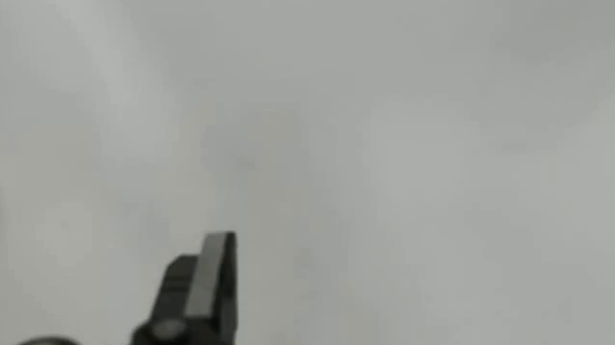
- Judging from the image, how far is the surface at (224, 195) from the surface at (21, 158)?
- 0.110m.
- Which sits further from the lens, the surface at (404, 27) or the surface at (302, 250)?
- The surface at (302, 250).
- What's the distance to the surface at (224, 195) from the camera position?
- 0.395m.
